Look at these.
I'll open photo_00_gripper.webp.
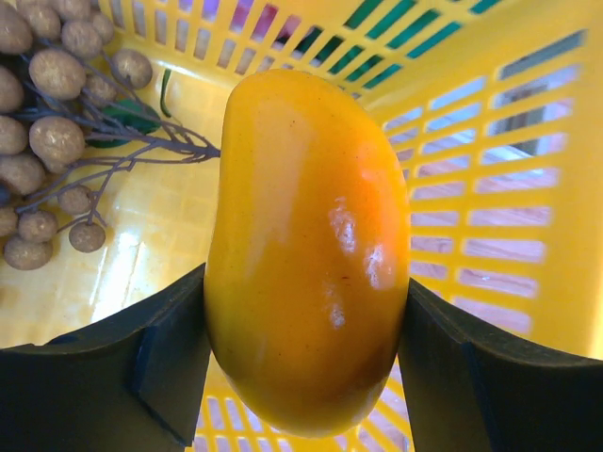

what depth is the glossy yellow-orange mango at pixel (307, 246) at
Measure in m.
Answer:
0.095m.
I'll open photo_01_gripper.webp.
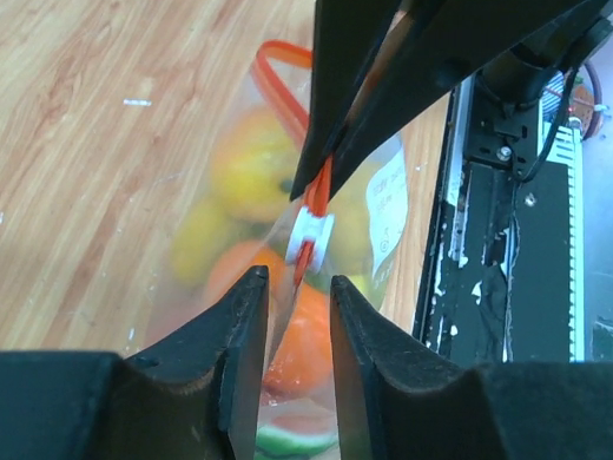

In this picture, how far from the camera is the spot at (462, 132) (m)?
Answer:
0.455m.
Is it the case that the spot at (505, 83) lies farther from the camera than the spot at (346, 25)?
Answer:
Yes.
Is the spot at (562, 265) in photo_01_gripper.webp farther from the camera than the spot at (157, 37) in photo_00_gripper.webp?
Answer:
Yes.
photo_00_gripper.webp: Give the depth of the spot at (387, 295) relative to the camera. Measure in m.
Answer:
0.105m.
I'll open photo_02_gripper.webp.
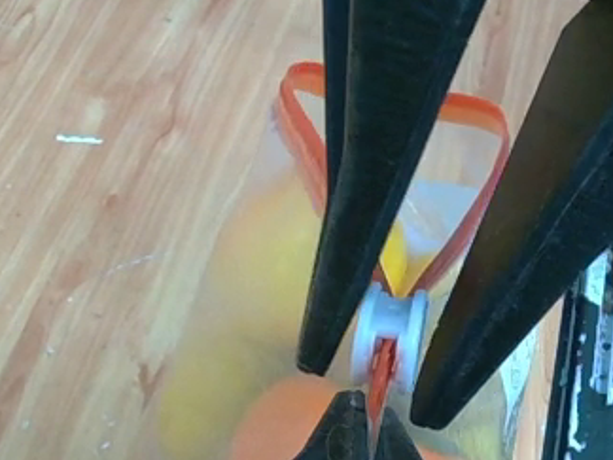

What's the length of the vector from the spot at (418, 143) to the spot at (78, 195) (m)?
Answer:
0.367m.
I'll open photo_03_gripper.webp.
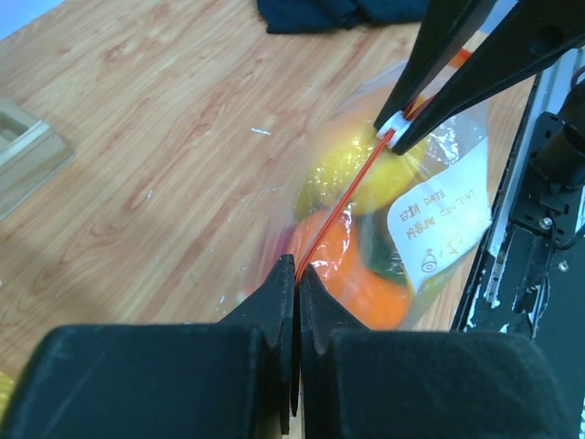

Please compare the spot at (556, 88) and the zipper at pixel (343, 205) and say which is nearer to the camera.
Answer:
The zipper at pixel (343, 205).
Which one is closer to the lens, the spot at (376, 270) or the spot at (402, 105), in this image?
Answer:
The spot at (402, 105).
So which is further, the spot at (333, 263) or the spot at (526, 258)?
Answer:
The spot at (526, 258).
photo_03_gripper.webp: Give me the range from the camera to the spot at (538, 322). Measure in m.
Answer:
0.356m.
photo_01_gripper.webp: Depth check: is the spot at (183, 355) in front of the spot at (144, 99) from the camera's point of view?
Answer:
Yes.
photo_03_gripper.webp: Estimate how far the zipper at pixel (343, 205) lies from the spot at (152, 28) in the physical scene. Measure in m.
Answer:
0.531m.
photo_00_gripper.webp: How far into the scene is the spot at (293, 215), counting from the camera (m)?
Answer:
0.095m.
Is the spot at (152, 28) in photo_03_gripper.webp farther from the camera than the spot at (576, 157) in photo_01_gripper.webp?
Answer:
Yes.
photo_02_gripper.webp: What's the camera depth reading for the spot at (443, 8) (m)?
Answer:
0.079m.
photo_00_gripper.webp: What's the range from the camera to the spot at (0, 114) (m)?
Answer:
0.211m.
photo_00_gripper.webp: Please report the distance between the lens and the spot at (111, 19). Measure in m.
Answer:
0.248m.
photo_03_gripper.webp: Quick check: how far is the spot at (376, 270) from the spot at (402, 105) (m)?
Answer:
0.080m.
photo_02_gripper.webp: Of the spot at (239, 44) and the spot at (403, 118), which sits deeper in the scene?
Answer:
The spot at (239, 44).
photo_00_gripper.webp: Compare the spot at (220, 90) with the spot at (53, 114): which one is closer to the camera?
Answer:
The spot at (53, 114).
